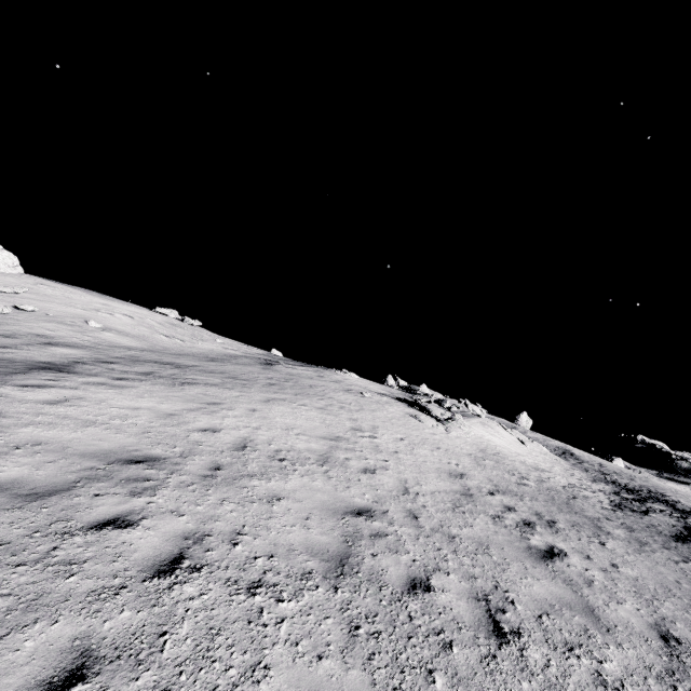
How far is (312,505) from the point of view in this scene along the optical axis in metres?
6.34

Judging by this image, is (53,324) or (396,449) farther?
(53,324)

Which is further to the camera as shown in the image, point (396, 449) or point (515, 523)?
point (396, 449)

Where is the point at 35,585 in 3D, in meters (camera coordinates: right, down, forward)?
(-2.92, 2.26, 3.25)

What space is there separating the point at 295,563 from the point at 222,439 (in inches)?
169

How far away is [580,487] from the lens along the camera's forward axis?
15.5 meters

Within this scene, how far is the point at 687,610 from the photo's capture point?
6.39 metres

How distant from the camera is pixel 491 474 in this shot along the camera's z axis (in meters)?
12.5

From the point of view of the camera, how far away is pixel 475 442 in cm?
1584

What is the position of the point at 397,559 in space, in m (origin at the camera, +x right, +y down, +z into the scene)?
(0.82, 3.34, 5.39)

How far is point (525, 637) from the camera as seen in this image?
441cm

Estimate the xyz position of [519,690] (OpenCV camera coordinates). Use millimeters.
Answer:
(1805, 3571, 3576)

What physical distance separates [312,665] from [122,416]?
269 inches

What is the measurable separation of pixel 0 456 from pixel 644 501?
2450cm

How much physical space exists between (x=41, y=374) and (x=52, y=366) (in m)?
1.07

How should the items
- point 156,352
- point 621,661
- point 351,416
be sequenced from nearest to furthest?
point 621,661
point 351,416
point 156,352

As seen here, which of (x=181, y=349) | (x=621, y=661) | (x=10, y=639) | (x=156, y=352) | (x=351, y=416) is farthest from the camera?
(x=181, y=349)

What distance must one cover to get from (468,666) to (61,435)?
7.20 metres

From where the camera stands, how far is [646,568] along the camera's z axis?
793 centimetres

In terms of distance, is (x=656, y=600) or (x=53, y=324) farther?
(x=53, y=324)

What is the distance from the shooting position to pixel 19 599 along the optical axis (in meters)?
3.08

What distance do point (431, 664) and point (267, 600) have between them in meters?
1.85

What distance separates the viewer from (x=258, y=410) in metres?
11.0
